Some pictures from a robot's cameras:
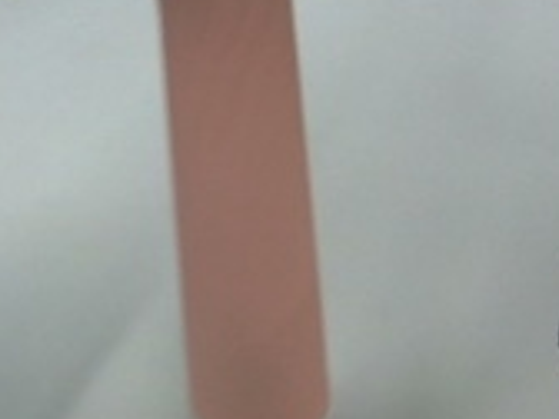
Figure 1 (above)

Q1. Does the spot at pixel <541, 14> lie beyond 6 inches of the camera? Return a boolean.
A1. True

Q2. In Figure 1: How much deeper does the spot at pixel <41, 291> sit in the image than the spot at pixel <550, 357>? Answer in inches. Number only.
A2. 1.4

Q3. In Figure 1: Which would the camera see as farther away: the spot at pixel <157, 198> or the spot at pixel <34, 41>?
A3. spot at pixel <34, 41>

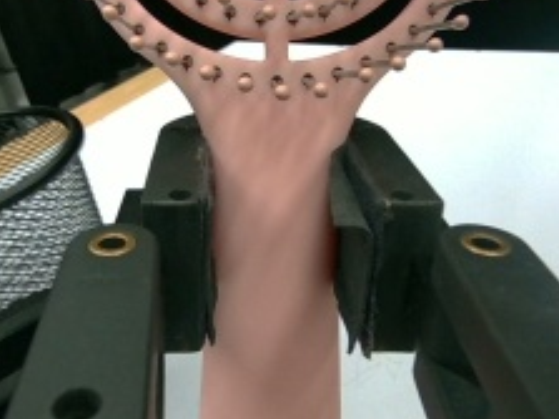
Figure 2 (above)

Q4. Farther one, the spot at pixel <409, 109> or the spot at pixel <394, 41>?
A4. spot at pixel <409, 109>

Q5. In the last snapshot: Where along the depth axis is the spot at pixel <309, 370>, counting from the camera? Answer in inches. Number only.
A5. 3.8

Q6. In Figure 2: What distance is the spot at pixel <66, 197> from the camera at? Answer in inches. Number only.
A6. 6.9

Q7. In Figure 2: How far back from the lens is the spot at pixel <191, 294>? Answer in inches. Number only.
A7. 3.1

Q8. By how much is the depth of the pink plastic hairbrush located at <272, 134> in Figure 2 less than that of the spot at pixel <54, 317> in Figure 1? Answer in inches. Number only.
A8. 5.3

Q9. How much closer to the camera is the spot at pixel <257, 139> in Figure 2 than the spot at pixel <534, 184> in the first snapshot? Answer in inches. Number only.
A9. 6.7

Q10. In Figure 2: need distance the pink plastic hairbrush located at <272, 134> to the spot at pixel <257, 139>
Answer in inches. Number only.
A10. 0.1

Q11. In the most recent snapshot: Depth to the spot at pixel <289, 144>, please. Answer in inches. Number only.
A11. 3.6

